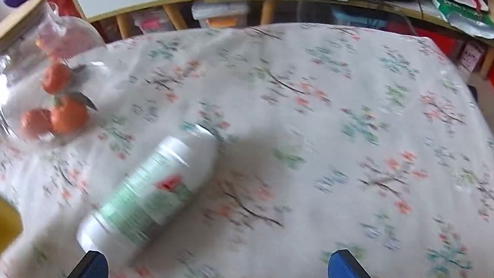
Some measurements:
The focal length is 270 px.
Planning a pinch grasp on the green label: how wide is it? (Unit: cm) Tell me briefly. The estimated width of the green label is 3.6 cm.
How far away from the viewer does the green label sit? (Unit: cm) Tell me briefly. The depth at the green label is 15.3 cm.
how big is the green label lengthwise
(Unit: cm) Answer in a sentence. Measured end to end, the green label is approximately 5.5 cm.
